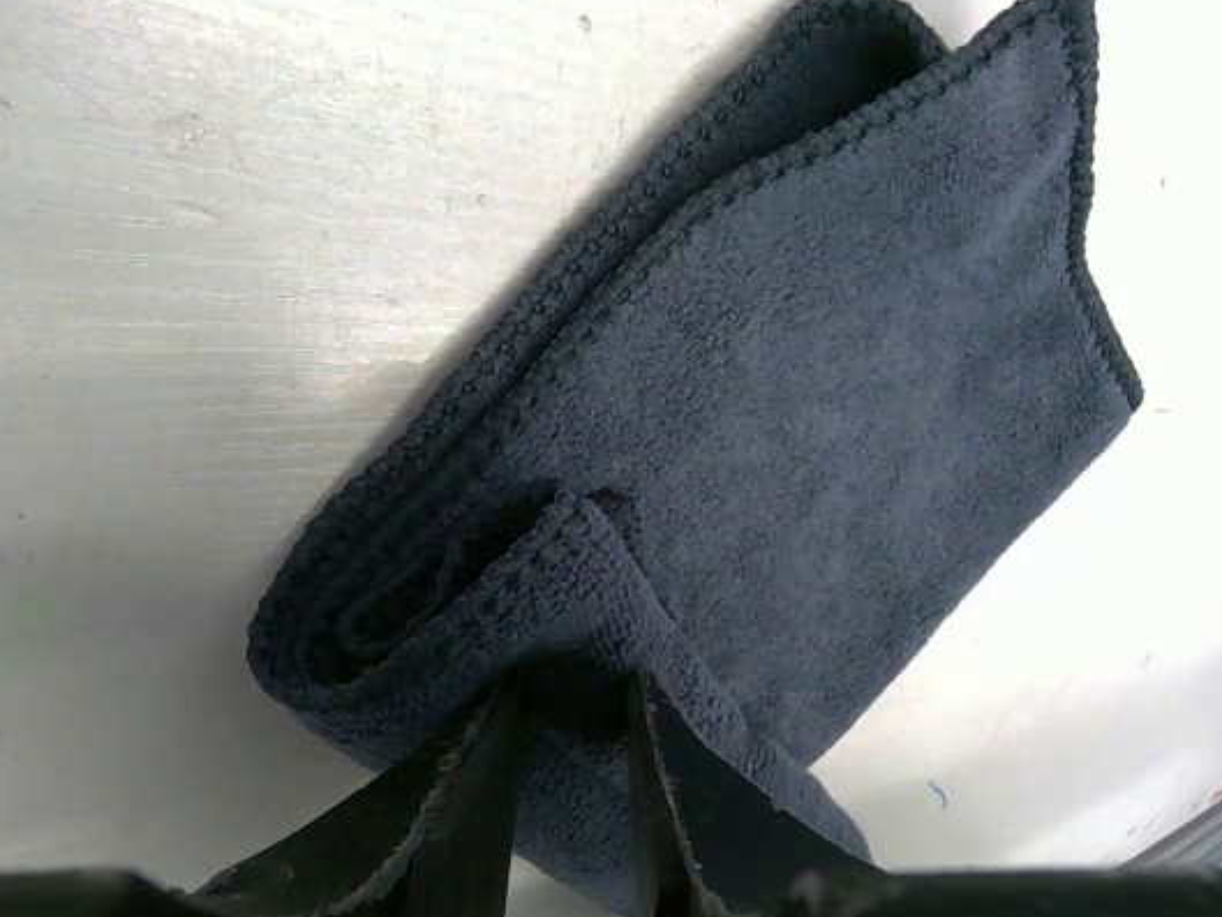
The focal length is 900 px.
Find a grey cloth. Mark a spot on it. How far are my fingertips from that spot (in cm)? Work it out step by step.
Where the fingertips would meet: pixel (575, 683), depth ≈ 14.8 cm
Grey cloth: pixel (818, 359), depth ≈ 16.6 cm
Ahead = object depth − fingertip depth = 16.6 − 14.8 = 1.8 cm
Right of the fingertips ≈ 4.4 cm
Down from the fingertips ≈ -5.7 cm
Straight-line distance = √(ahead² + right² + down²) = √(1.8² + 4.4² + (-5.7)²) = 7.4 cm
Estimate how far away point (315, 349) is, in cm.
12.0
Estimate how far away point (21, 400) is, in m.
0.10
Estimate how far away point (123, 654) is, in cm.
12.2
